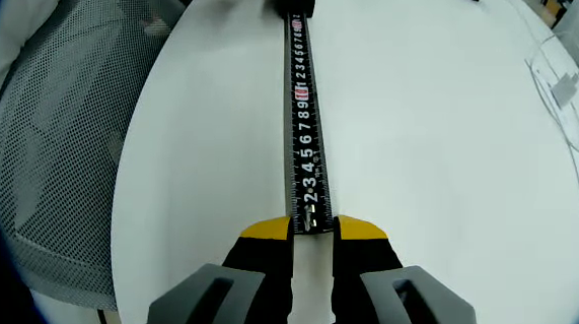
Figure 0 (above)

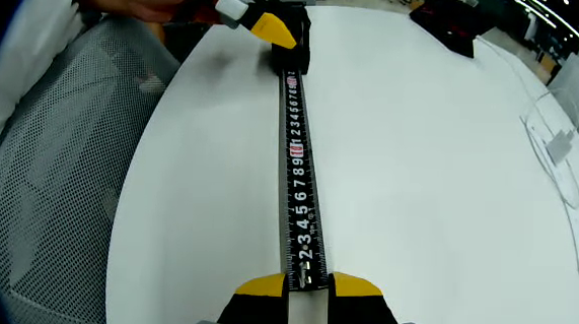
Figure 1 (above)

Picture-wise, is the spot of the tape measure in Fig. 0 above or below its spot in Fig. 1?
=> Above.
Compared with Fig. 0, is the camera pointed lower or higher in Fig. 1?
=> Higher.
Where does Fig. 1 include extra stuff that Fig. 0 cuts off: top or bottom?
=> Top.
